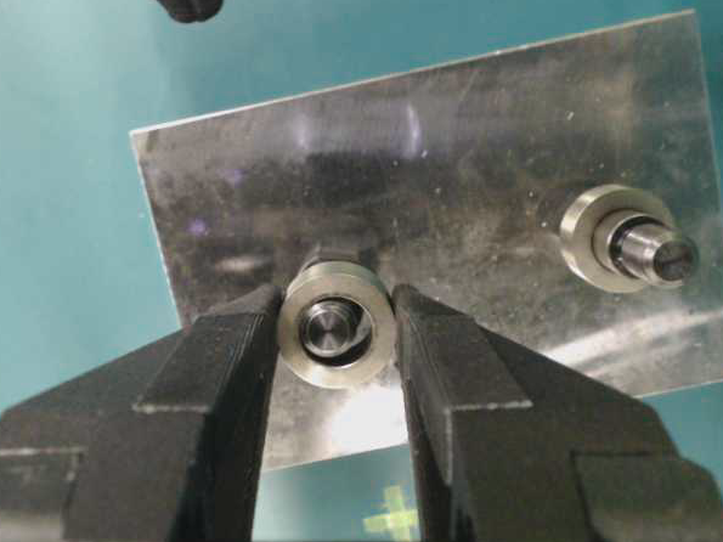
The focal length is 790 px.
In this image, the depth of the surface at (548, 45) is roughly 20.3 centimeters.
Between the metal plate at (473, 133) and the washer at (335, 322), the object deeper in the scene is the metal plate.
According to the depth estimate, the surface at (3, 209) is 23.2 centimeters from the camera.
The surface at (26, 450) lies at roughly 8.0 centimeters from the camera.
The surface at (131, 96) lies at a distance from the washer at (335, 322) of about 10.9 centimeters.
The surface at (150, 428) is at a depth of 8.6 centimeters.
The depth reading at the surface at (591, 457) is 8.0 centimeters.
